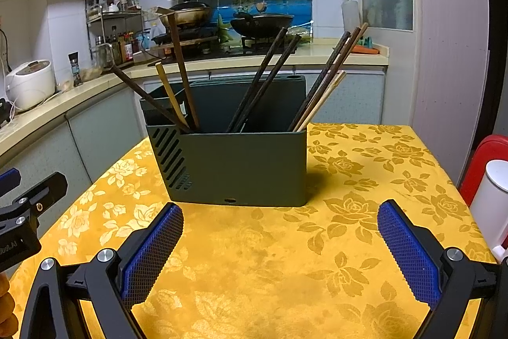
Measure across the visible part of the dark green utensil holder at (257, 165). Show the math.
True span ~ 17.1 cm
Edge pixels: (222, 78), (224, 204)
Span in the image = sqrt((224 - 222)**2 + (204 - 78)**2) = 126 px
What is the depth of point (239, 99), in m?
0.301
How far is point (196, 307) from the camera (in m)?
0.185
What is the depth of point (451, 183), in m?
0.326
